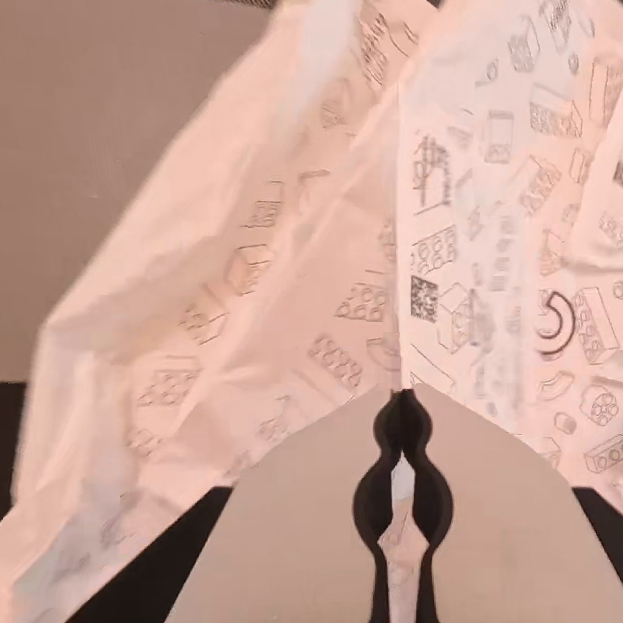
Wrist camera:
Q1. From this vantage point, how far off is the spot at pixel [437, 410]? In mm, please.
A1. I'd say 111 millimetres.

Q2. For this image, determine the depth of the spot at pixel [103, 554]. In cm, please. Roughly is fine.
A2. Estimated at 17 centimetres.

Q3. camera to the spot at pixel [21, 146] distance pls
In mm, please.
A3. About 229 millimetres.

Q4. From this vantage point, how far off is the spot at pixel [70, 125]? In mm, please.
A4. Estimated at 232 millimetres.

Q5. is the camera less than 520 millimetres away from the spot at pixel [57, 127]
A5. Yes

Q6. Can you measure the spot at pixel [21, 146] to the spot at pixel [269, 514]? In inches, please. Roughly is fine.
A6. I'd say 7 inches.

